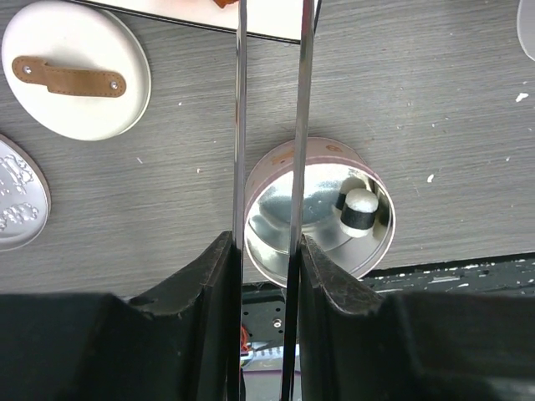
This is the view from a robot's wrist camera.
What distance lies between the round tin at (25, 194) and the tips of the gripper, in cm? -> Roughly 29.5 cm.
